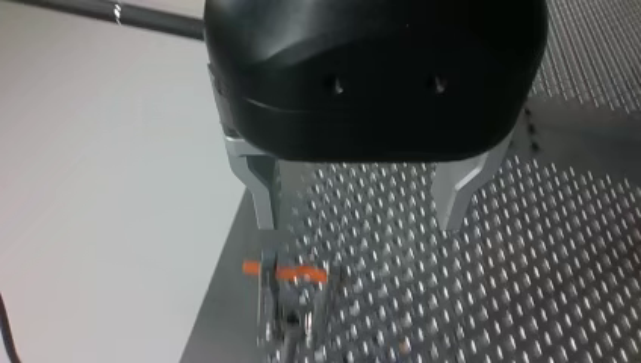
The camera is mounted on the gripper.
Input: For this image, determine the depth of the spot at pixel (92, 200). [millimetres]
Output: 397 mm.
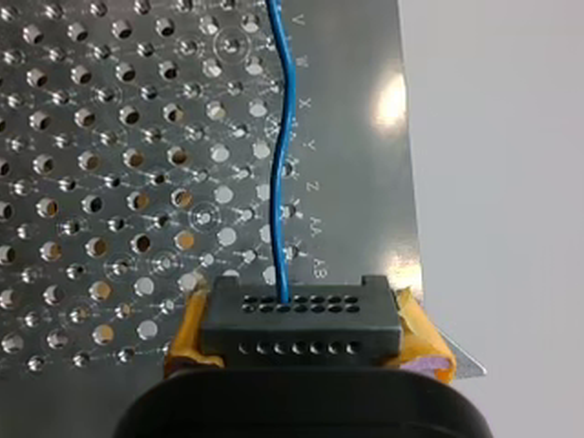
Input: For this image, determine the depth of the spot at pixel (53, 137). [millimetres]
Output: 255 mm.
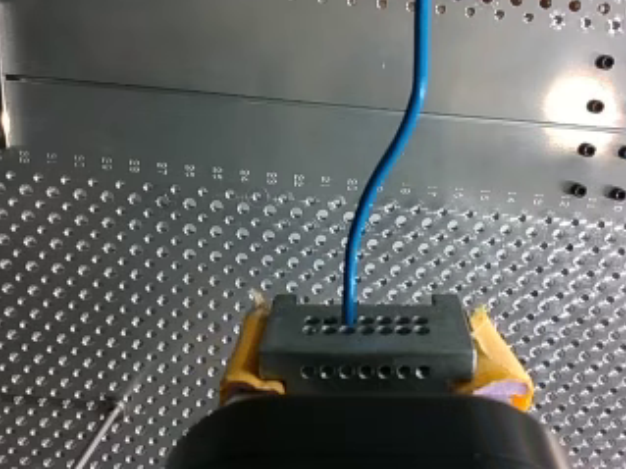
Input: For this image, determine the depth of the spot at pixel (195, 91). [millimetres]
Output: 428 mm.
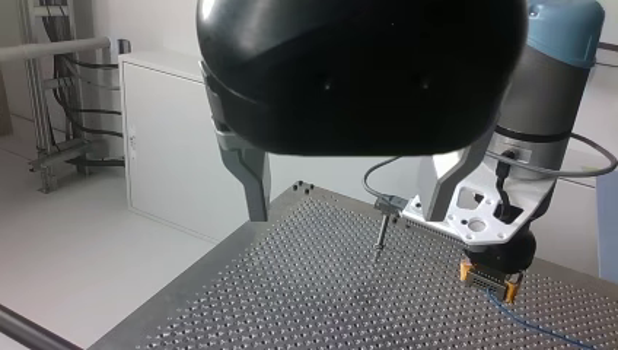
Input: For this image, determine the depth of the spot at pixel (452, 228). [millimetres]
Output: 398 mm.
